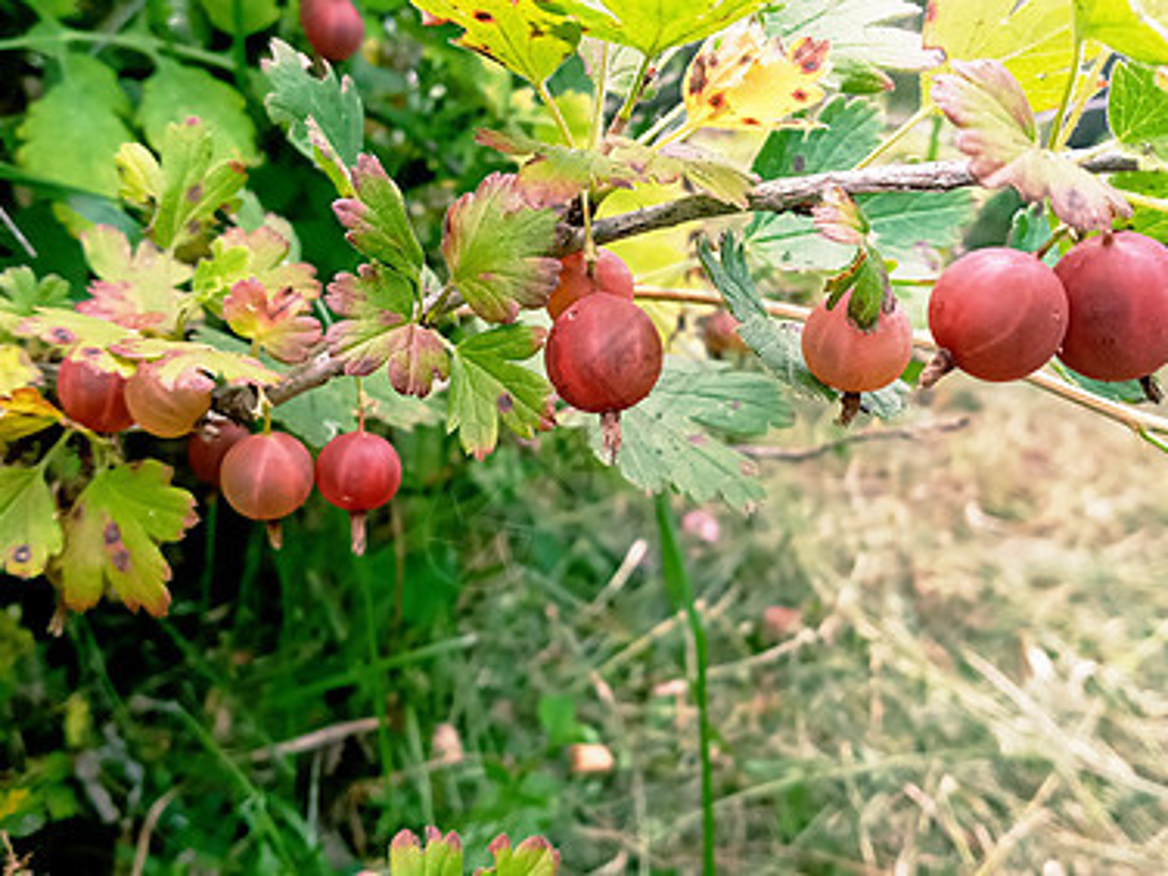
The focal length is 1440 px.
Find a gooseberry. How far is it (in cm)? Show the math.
Location: (1122, 305)
Edges: (1116, 380), (1129, 234)
Size in the image = sqrt((1129 - 1116)^2 + (380 - 234)^2) = 147 px
Real size: about 1.8 cm
Depth = focal length * real size / size in the image = 1440 * 1.8 / 147 = 17.6 cm
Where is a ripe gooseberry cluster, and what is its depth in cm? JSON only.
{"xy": [1023, 318], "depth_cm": 17.4}
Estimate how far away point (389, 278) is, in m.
0.21
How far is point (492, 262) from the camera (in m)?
0.20
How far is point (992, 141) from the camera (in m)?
0.17
